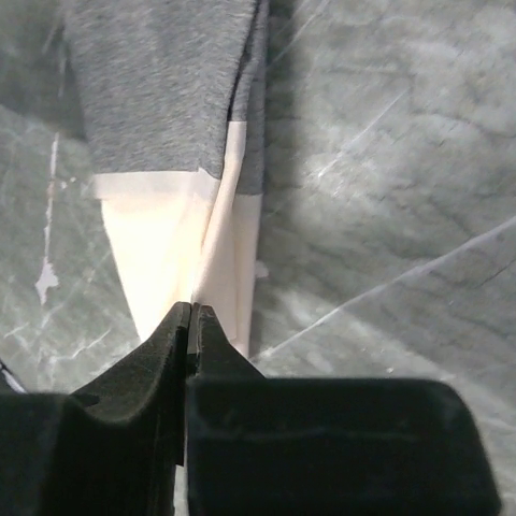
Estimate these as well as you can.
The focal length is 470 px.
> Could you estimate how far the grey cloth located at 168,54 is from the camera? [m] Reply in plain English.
It's about 0.152 m away.
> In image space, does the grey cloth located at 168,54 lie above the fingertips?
Yes.
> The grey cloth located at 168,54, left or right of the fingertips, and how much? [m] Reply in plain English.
0.009 m left.
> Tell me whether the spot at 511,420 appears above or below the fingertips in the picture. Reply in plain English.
In the picture, the spot at 511,420 is below the fingertips.
